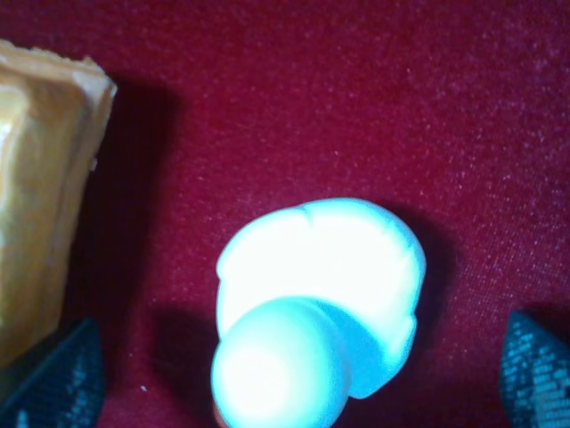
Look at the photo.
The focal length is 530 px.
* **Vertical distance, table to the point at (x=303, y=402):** 0.042 m
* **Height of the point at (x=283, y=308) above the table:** 0.033 m
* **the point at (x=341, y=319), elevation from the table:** 0.025 m
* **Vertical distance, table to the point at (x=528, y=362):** 0.022 m
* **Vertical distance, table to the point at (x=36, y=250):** 0.028 m
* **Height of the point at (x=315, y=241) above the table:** 0.023 m
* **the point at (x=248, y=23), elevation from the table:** 0.000 m
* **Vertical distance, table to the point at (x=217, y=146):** 0.000 m
